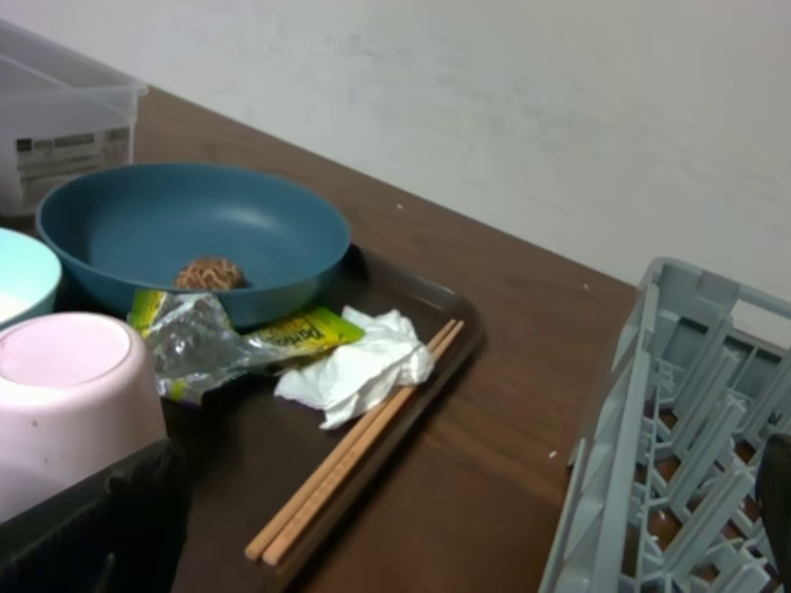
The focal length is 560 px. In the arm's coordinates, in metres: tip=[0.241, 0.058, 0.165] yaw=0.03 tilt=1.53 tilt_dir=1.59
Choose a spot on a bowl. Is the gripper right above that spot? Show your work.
Bowl: at (134, 219)
Going straight down, the gripper lands: below the picture
Offset right in the picture ≈ -0.244 m
Offset up in the picture ≈ 0.335 m
Picture right, in the arm's axes = (cos(yaw), sin(yaw)) = (cos(0.03), sin(0.03)) = (1.000, 0.030)
Picture up, in the arm's axes = (-sin(yaw), cos(yaw)) = (-0.030, 1.000)
Move = offset right · picture right + offset up · picture up = -0.244 · (1.000, 0.030) + 0.335 · (-0.030, 1.000) = (-0.254, 0.328) m
New position = tip + move = (0.241, 0.058) + (-0.254, 0.328) = (-0.013, 0.386) m
Length of the move = √((-0.254)² + 0.328²) = 0.415 m
Lined up (within 0.02 m)? 0.415 ≥ 0.02, so no
